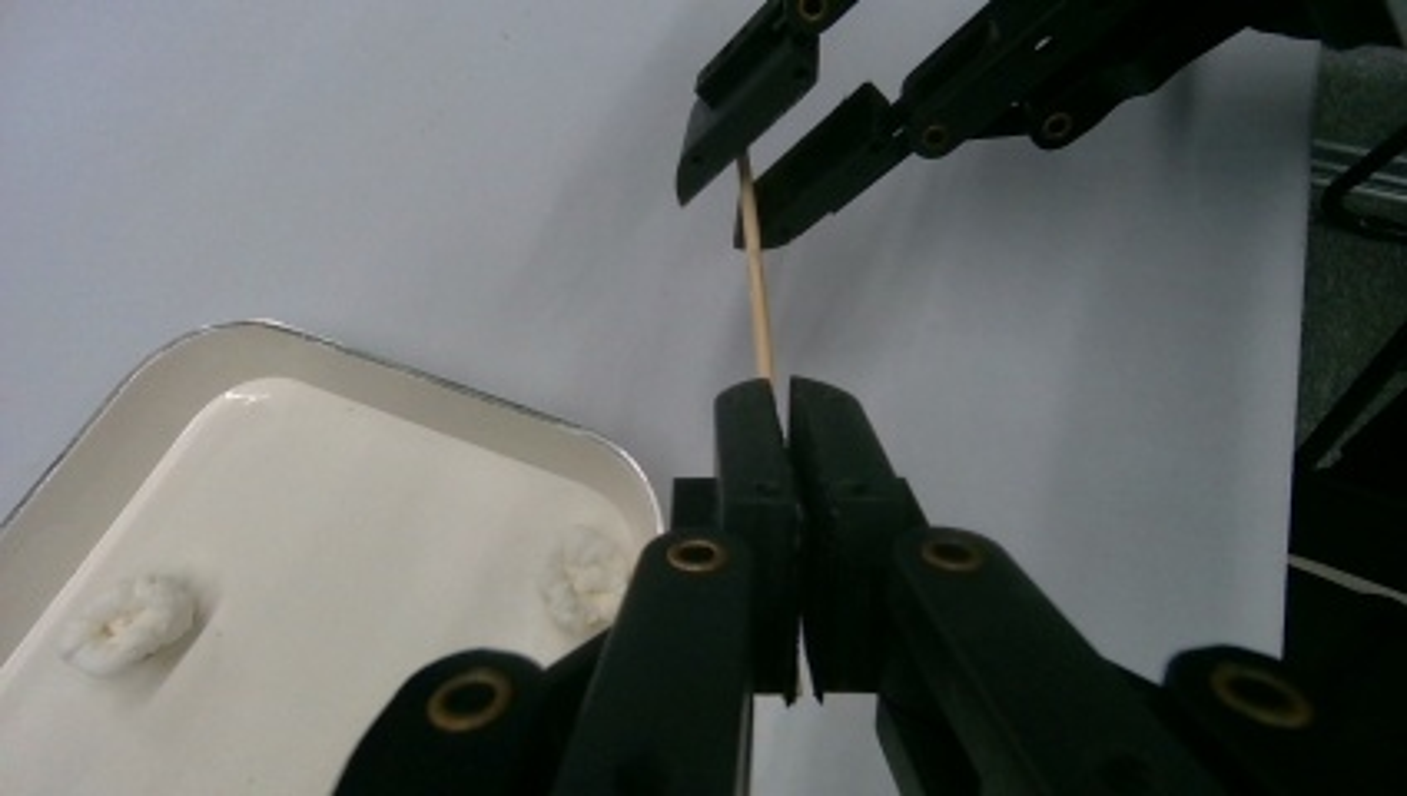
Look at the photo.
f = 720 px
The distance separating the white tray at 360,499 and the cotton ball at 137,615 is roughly 5 centimeters.
